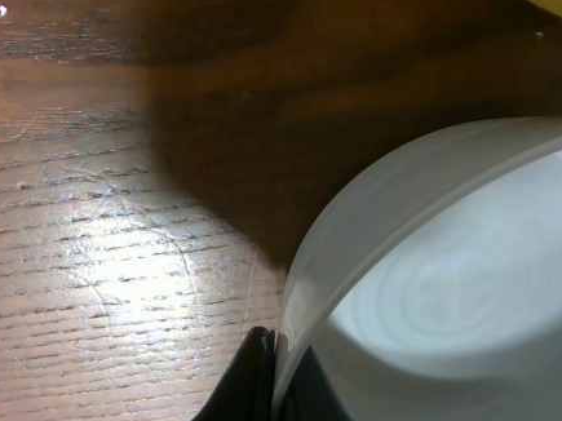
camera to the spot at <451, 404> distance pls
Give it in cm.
~13.4 cm

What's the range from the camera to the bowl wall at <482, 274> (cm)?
~11.9 cm

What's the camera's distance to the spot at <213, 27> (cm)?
~8.5 cm

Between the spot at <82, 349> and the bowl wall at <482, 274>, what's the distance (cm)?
~11.5 cm

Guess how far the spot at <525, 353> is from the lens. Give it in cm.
~13.2 cm

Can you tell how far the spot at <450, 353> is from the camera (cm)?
~13.1 cm

